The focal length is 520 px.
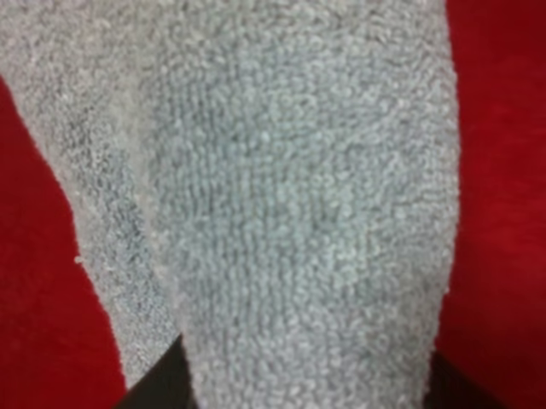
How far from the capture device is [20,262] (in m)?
0.21

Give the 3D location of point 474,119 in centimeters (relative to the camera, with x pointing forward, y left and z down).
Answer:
(22.8, -8.7, -3.7)

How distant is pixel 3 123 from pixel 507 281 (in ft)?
0.73

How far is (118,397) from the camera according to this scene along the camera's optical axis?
0.22 meters

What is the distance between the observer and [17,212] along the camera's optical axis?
0.21 m

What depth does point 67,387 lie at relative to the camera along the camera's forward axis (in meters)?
0.22

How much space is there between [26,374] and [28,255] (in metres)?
0.05

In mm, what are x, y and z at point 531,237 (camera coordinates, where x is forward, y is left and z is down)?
(238, -116, 15)

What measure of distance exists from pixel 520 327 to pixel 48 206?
0.706 feet

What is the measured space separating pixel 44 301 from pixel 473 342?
19.0cm

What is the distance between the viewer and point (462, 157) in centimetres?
22.9

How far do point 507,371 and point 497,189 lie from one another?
8.7 centimetres

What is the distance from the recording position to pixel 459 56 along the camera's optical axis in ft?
0.73

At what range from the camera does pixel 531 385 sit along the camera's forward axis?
9.77 inches

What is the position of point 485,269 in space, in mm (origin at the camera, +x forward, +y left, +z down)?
(238, -95, 29)

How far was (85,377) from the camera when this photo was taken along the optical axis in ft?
0.73

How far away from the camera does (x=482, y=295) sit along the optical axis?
240mm

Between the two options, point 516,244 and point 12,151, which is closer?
point 12,151

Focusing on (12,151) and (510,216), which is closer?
(12,151)

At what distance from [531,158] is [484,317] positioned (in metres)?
0.07
